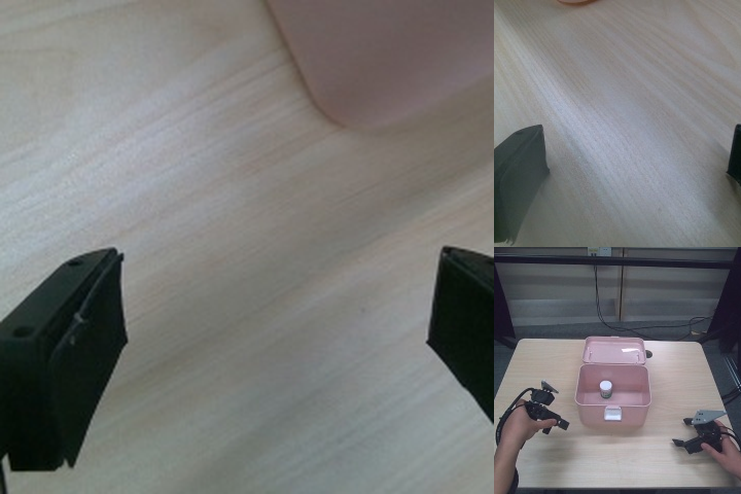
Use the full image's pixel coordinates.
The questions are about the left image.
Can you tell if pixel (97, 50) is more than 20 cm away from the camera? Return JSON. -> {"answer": false}
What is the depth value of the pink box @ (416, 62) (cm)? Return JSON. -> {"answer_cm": 18.0}
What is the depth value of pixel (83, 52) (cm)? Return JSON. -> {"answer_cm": 14.9}
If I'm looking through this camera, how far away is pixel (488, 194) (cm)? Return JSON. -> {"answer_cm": 18.7}
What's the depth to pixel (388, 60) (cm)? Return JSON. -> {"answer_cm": 17.7}
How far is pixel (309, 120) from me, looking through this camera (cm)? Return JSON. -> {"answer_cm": 16.9}
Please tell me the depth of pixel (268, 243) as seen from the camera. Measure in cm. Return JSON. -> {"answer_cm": 16.4}
